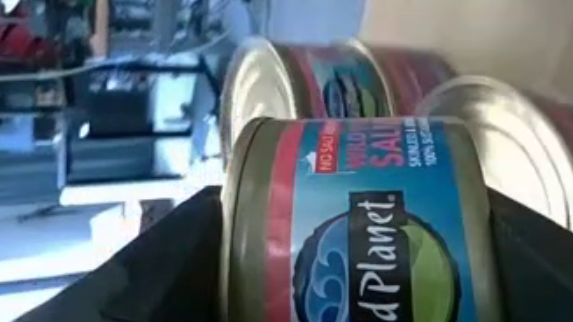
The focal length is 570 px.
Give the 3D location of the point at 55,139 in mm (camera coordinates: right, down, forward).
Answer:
(-1416, -138, 3482)

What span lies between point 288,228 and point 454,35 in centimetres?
19.2

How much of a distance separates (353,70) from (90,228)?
4.99m

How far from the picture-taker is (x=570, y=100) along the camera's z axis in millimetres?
196

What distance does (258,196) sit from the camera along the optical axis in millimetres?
91

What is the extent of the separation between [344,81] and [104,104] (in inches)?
143.45

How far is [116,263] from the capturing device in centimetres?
7.4

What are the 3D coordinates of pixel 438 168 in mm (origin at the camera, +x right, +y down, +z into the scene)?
(24, 1, 90)

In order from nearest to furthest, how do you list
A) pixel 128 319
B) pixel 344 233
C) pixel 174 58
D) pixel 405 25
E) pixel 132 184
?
pixel 128 319 < pixel 344 233 < pixel 405 25 < pixel 174 58 < pixel 132 184

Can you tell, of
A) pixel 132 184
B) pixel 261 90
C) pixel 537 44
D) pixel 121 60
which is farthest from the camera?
pixel 132 184

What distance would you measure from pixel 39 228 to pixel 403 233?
16.803 ft

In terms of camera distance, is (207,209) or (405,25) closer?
(207,209)

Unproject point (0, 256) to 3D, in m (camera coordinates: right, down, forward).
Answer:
(-2.237, 0.741, 4.518)

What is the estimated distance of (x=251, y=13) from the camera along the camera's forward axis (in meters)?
3.13

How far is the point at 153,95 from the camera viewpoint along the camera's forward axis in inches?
147.06

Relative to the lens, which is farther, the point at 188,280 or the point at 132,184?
the point at 132,184

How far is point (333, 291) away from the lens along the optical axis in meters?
0.09

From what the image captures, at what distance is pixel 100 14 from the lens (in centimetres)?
286.1

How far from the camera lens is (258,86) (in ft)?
0.81

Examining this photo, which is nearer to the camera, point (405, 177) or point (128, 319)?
point (128, 319)

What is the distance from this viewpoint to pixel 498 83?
18.1cm

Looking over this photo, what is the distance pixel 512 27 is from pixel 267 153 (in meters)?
0.16
